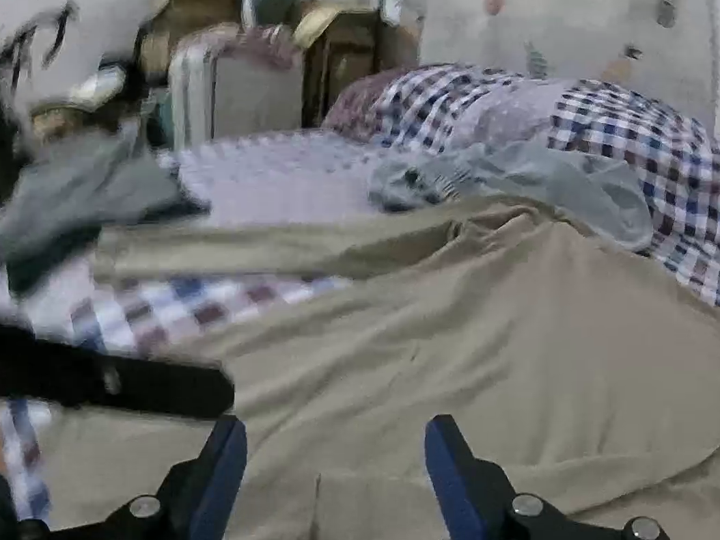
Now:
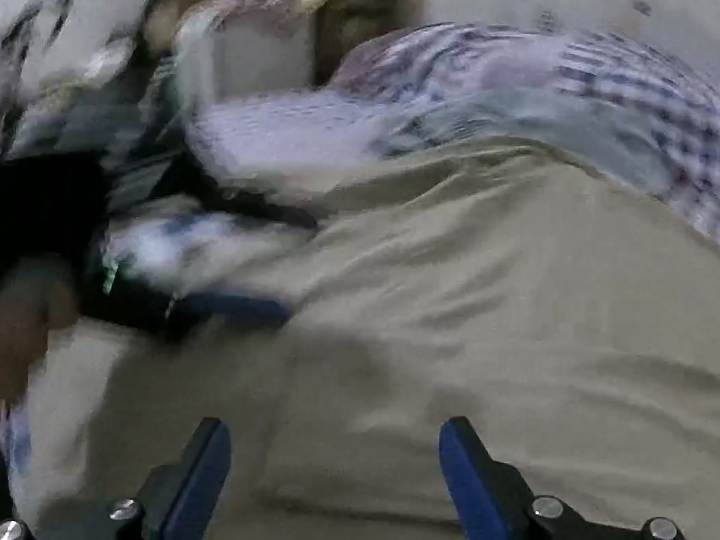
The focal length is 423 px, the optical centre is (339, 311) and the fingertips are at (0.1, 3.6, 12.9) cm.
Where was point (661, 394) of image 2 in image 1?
[644, 449]
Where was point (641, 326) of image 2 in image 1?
[629, 385]
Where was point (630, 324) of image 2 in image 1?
[618, 384]
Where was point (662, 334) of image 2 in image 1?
[647, 392]
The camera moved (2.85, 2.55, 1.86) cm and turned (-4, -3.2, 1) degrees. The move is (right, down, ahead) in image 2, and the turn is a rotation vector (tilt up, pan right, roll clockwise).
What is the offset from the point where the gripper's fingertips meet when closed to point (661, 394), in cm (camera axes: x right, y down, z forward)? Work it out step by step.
Match in image 1: (644, 449)
Lens distortion: too large to triangulate
Estimated depth ≈ 20.0 cm
Right of the camera ≈ 19.8 cm
Down from the camera ≈ 5.1 cm
Offset = (right, down, depth) − fingertips = (19.8, 5.1, 20.0) − (0.1, 3.6, 12.9) = (19.7, 1.5, 7.1) cm
If I closed now, would that point be between the fingertips? no
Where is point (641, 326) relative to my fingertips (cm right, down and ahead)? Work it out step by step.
Match in image 1: (629, 385)
Lens distortion: too large to triangulate
Estimated depth ≈ 24.9 cm
Right of the camera ≈ 21.9 cm
Down from the camera ≈ 1.1 cm
Offset = (right, down, depth) − fingertips = (21.9, 1.1, 24.9) − (0.1, 3.6, 12.9) = (21.8, -2.5, 12.0) cm
If I closed now, would that point be between the fingertips? no
